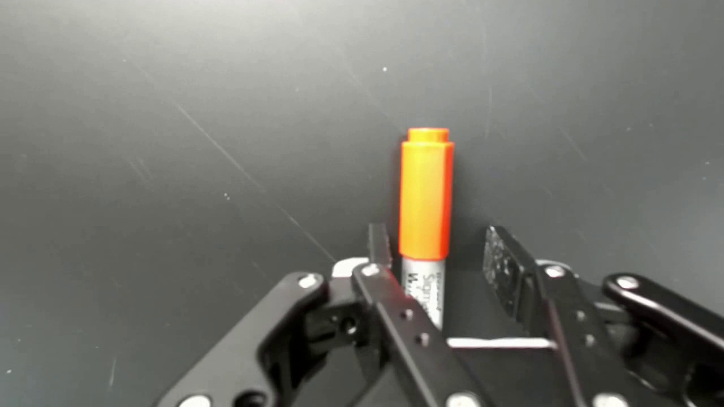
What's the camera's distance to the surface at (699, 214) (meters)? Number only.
0.169
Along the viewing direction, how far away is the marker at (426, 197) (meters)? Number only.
0.153
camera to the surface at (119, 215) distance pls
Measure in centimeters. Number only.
17.1
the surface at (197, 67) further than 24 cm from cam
nope
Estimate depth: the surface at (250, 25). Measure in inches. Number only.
6.3
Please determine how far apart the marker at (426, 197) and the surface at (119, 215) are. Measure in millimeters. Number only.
126
